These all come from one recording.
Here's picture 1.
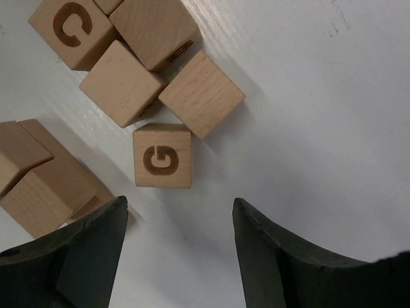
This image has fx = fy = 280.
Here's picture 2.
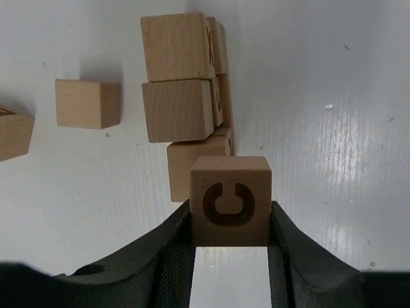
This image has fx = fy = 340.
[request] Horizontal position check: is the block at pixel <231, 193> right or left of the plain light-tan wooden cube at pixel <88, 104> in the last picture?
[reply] right
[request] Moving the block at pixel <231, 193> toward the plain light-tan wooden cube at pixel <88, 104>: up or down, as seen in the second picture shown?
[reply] up
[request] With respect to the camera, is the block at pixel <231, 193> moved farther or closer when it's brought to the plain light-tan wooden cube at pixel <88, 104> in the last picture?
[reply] farther
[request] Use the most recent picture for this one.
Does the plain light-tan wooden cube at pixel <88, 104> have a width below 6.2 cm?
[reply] yes
